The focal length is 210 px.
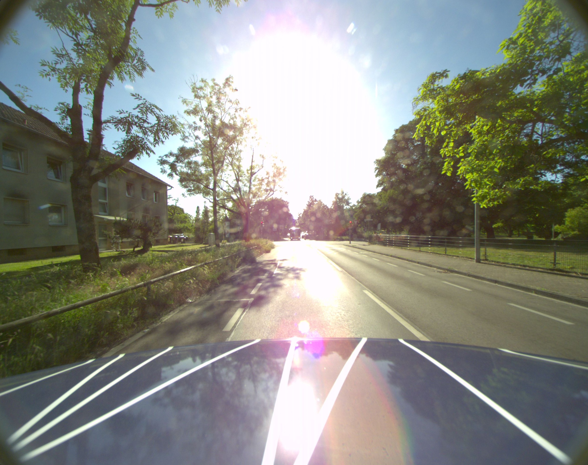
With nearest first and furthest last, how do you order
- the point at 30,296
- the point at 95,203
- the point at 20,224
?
the point at 30,296
the point at 20,224
the point at 95,203

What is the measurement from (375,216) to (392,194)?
3.60 metres

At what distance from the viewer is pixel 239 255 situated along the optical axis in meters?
11.2

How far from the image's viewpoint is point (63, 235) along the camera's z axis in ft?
42.9

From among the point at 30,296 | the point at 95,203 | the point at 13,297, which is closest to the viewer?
the point at 30,296

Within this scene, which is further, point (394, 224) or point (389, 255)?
point (394, 224)

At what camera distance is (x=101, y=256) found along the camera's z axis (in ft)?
42.3

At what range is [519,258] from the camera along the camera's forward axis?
31.3ft

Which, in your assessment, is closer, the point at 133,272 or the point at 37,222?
the point at 133,272

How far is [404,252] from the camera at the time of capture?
16075 mm

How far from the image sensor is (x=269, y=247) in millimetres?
20522

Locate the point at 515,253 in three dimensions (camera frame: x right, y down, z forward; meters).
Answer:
(11.29, 0.96, 10.56)

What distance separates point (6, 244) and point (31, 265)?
2297 millimetres

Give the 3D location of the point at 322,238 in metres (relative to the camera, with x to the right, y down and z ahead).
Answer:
(6.93, 0.96, 53.12)

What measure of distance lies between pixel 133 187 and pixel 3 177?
9.18 metres

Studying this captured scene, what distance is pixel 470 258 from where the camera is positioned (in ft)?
36.5

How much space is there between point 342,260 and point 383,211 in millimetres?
14214

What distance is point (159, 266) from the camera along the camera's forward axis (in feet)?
26.2

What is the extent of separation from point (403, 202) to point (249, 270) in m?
20.2

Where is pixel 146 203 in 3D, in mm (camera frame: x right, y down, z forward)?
(-15177, -3210, 21038)

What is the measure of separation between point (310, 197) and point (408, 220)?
55.0m

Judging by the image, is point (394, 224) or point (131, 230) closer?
point (131, 230)

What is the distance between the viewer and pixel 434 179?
65.1 feet
